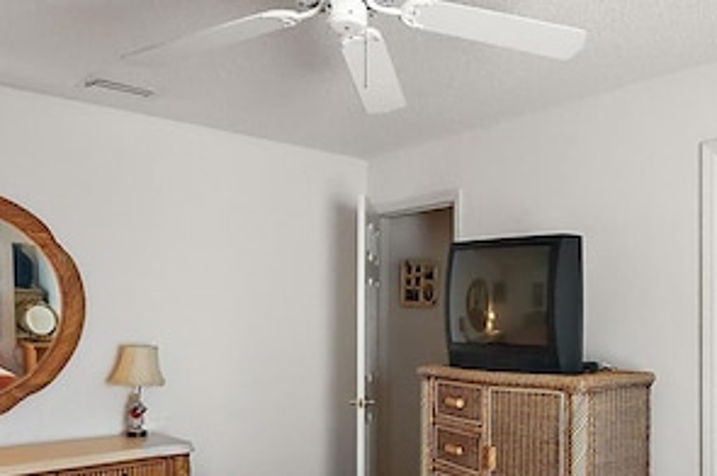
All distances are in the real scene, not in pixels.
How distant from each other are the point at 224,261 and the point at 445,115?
4.76ft

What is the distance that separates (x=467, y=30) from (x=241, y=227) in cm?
246

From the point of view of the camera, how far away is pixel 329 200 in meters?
4.41

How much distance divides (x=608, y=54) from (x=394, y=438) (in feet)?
9.51

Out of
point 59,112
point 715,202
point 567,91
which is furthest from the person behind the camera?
point 59,112

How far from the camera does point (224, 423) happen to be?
12.9ft

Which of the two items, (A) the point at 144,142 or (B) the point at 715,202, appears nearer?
(B) the point at 715,202

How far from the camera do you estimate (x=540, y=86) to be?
3.04m

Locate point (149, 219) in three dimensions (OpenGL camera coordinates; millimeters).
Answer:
(-1010, 66, -3857)

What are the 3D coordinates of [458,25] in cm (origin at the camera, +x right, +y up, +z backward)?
(27, 54, -186)

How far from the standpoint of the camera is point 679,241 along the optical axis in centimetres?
268

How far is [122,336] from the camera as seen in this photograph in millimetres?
3722

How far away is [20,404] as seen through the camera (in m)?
3.45

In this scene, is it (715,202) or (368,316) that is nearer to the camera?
(715,202)

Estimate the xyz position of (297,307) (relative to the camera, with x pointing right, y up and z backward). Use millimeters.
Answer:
(-328, -423, -4242)

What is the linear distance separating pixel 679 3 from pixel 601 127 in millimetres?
899

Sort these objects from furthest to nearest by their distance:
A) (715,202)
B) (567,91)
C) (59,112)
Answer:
(59,112)
(567,91)
(715,202)

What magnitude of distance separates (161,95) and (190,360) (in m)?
1.33

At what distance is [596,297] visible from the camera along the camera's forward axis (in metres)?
2.97

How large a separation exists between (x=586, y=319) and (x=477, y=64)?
3.89ft

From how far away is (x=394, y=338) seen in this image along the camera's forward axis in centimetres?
472

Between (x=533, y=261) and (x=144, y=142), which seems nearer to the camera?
(x=533, y=261)

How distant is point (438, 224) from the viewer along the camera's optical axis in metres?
4.74
